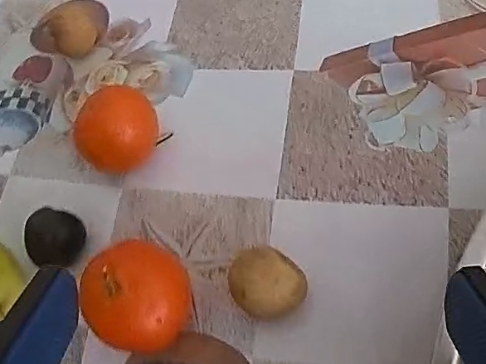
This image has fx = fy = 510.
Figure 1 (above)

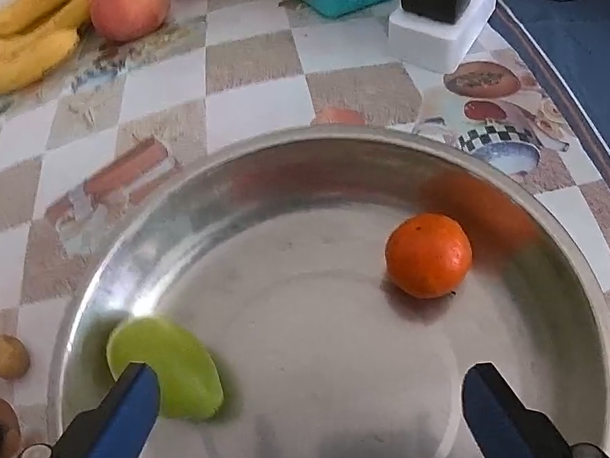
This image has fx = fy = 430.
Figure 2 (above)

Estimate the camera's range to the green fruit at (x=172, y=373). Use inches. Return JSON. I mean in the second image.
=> {"estimate_in": 6.0}
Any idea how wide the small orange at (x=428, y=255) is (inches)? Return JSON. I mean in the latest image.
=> {"estimate_in": 1.5}
